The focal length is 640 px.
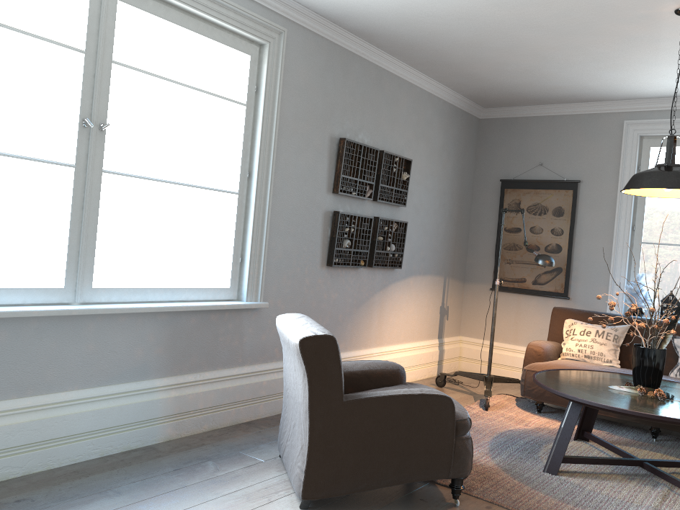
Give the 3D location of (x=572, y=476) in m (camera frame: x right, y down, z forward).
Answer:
(1.30, 1.24, 3.62)

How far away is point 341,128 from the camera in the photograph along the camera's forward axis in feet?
15.6

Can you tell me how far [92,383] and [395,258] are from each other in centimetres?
287

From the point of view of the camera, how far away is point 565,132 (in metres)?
6.21

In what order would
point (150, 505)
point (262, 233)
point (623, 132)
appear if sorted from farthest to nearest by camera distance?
point (623, 132)
point (262, 233)
point (150, 505)

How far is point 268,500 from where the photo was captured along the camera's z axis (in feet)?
9.57

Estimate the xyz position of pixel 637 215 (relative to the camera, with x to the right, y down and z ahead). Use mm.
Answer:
(2706, -357, 5834)

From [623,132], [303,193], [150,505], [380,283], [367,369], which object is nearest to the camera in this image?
[150,505]

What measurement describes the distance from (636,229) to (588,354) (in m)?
1.42

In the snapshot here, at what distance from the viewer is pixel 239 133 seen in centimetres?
417

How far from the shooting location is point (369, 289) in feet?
17.3

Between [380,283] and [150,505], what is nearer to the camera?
[150,505]

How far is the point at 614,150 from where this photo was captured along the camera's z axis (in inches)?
234

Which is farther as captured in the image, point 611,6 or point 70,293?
point 611,6

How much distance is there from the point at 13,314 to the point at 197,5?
76.3 inches

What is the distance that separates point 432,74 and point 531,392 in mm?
2771

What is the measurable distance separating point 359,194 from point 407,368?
179cm

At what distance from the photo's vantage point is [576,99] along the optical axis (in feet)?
19.5

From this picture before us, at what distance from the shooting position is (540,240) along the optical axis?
6.26 m

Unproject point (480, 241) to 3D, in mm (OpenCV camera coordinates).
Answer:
(1459, -139, 6669)

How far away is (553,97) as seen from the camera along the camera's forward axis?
5.95 m

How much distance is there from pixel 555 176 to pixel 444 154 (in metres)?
1.12

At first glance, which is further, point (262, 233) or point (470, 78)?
point (470, 78)
